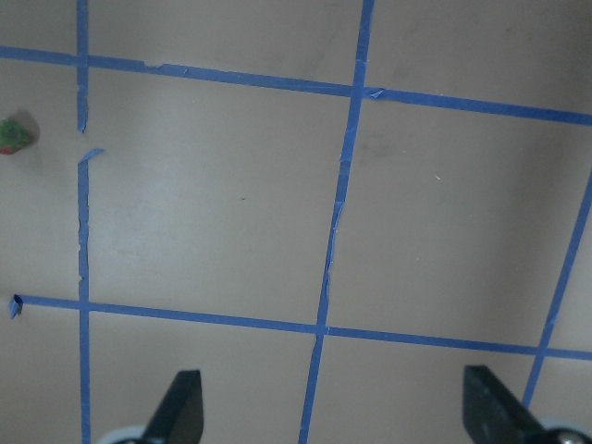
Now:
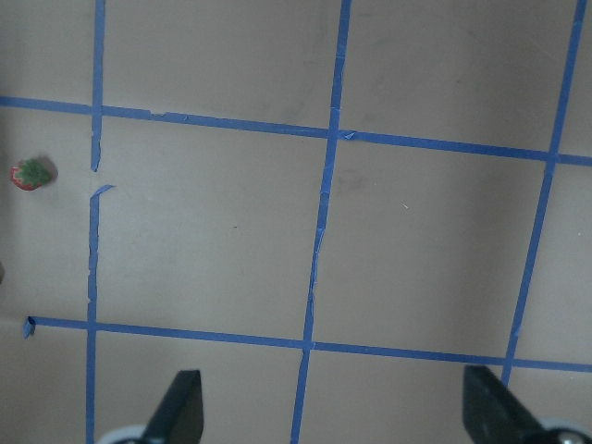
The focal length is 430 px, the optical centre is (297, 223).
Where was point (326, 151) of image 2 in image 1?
[349, 112]
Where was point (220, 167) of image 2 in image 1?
[226, 130]
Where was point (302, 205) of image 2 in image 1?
[320, 175]
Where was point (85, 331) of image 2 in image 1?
[77, 312]
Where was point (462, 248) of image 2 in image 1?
[500, 226]
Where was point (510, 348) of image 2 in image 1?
[544, 337]
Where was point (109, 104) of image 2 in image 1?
[96, 54]
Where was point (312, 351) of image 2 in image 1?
[326, 336]
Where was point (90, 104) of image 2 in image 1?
[74, 53]
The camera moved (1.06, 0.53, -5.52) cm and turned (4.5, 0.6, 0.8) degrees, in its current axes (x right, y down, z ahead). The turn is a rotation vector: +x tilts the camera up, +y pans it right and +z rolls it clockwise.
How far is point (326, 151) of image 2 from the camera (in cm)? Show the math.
In image 1: (349, 112)
Lens distortion: small
Without the rotation = (349, 112) rotated by (-4.5, -0.6, -0.8) degrees = (342, 147)
Parallax in x = 342 - 326 = 16 px
Pixels from centre = 342 - 297 = 45 px
Depth = (focal length × move right - pixels from centre × move ahead) / parallax = (430 × 1.06 - 45 × (-5.52)) / 16 = (455.8 - (-248.4)) / 16 = 704.2 / 16 = 44.0 cm
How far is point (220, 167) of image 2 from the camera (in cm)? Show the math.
In image 1: (226, 130)
Lens distortion: small
Without the rotation = (226, 130) rotated by (-4.5, -0.6, -0.8) degrees = (221, 166)
Parallax in x = 221 - 220 = 1 px, too small to triangulate
Estimated depth ≈ 45.0 cm
